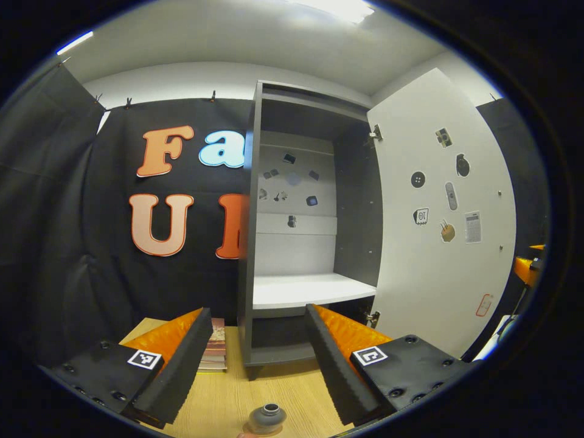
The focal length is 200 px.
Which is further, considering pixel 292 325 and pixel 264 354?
pixel 292 325

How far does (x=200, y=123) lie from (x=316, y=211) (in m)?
0.73

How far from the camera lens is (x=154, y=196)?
66.8 cm

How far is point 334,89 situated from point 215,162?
1160 mm

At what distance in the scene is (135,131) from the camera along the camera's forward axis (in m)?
0.65

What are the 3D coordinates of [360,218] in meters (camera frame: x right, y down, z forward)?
(0.220, -0.002, 0.595)

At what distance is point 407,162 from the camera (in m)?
0.39

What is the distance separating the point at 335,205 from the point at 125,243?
0.92 meters

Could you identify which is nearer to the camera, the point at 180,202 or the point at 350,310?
the point at 350,310

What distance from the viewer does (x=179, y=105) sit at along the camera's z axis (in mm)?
744

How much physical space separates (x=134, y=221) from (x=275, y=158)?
668 mm

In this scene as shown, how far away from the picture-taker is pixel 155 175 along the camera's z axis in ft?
2.23

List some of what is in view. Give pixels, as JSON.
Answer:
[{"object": "cabinet door", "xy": [444, 213]}, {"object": "ceiling panel", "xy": [337, 7]}]

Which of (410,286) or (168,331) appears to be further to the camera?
(410,286)

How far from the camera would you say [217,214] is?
0.74m

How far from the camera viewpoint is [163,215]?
0.68 m

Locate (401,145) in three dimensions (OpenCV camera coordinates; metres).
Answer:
(0.284, -0.204, 0.402)

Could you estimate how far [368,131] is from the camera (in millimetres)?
522
